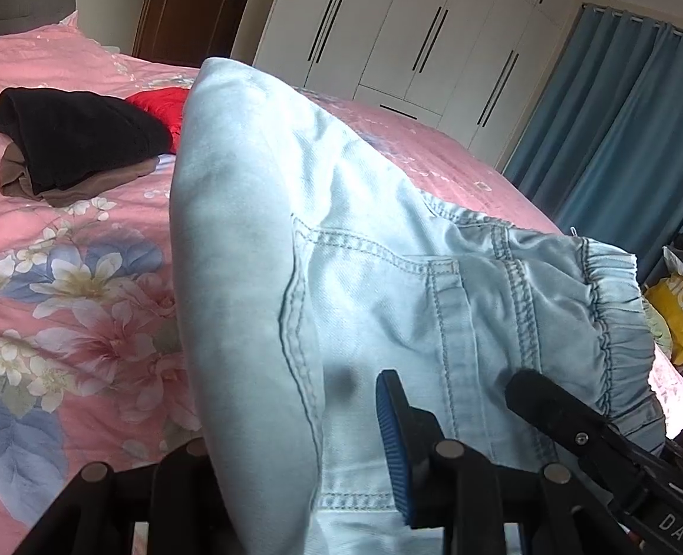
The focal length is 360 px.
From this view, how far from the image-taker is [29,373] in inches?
7.79

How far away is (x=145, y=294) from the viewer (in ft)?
1.038

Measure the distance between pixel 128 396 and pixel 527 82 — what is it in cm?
339.1

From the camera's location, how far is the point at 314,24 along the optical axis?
1.996m

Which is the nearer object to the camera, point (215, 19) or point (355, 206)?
point (355, 206)

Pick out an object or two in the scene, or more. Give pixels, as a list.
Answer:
- pink floral bedspread [7,286]

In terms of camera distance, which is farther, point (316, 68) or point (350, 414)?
point (316, 68)

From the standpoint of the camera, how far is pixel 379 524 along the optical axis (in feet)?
0.354

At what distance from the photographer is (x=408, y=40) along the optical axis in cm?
217.8

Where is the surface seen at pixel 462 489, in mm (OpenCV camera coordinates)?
(26, 45, 64)

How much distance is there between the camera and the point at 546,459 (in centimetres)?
12.2

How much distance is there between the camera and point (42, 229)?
0.322 metres

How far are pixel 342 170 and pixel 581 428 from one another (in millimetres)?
148

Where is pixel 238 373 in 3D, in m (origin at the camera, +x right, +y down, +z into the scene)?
(-0.023, 0.022, 0.078)

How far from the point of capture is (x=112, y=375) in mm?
238

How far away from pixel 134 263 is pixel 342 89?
8.005ft

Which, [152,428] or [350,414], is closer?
[350,414]

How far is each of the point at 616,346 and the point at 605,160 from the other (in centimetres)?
261.4
